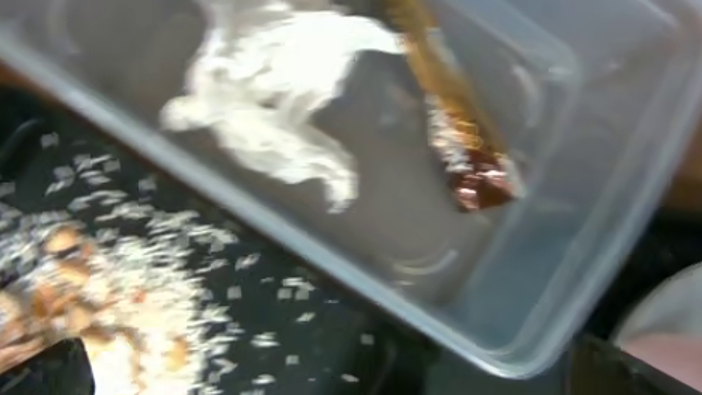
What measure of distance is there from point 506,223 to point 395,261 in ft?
0.234

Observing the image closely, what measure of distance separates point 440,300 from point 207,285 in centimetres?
13.5

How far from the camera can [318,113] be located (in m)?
0.286

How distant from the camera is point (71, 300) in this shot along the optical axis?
10.19 inches

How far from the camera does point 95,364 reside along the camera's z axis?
0.834 ft

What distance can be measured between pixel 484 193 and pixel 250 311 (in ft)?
0.483

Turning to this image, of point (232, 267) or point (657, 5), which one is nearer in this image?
point (657, 5)

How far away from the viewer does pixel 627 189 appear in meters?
0.210

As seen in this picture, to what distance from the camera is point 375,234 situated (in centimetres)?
28.8

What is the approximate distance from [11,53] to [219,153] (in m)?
0.114

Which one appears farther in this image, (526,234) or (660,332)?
(660,332)

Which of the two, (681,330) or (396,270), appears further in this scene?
(681,330)

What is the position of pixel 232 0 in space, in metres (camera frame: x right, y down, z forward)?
(-0.061, -0.101, 0.247)

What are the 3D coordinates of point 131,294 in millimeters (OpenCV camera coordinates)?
(-121, 54, 265)

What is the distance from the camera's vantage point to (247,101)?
25.0 centimetres

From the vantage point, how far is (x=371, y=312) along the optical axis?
28.7 centimetres

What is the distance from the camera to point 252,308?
0.277 meters
